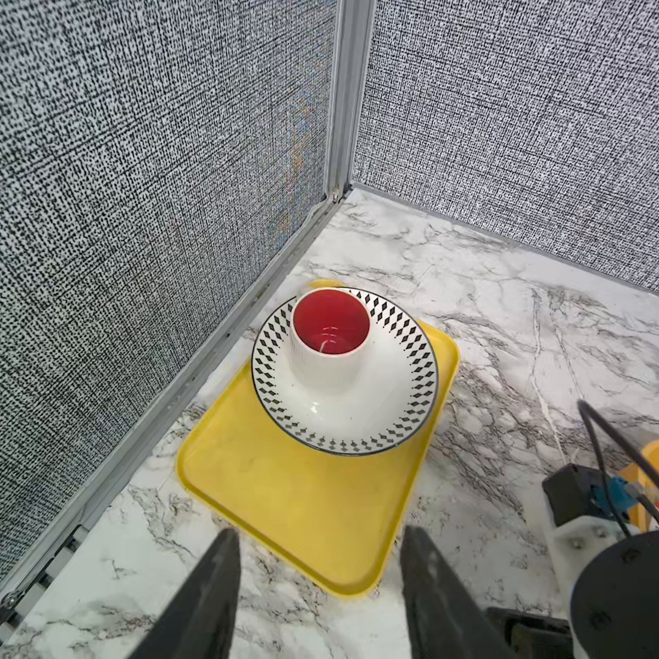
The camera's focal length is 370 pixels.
Operator: From the fingertips, how far forward (along the gripper axis) is the red-lined cup in mm?
Robot: 306
Operator: fingertips to the yellow tray located at (320, 506), forward component along the gripper's axis only in mm?
Robot: 181
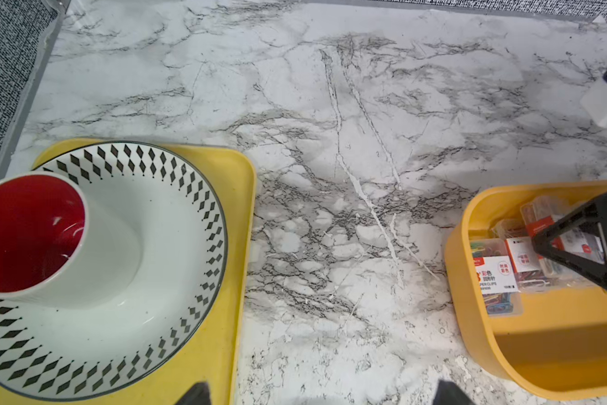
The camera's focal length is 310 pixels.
Operator: From the fingertips, how far forward (along the gripper axis) is the patterned plate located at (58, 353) in mm?
Robot: 109
Operator: fingertips to the red-lined cup, forward component along the gripper's axis only in mm?
Robot: 149
